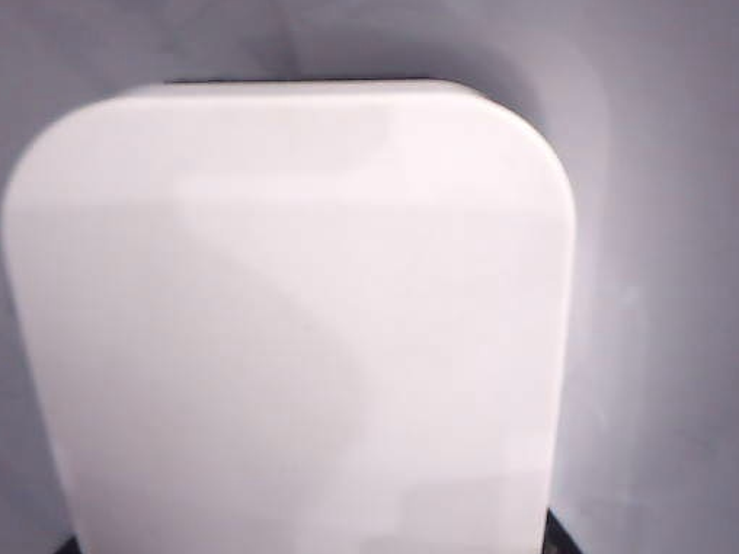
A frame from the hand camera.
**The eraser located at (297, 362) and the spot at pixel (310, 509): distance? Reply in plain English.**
The direct distance between the eraser located at (297, 362) and the spot at pixel (310, 509) works out to 2 cm.

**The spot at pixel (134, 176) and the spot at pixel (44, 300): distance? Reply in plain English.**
The direct distance between the spot at pixel (134, 176) and the spot at pixel (44, 300) works out to 2 cm.

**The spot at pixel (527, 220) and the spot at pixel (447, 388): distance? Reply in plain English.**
The direct distance between the spot at pixel (527, 220) and the spot at pixel (447, 388) works out to 2 cm.

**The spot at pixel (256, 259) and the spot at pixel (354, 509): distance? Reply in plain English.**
The direct distance between the spot at pixel (256, 259) and the spot at pixel (354, 509) works out to 4 cm.

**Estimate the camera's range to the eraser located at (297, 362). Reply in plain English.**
The eraser located at (297, 362) has a depth from the camera of 8 cm.

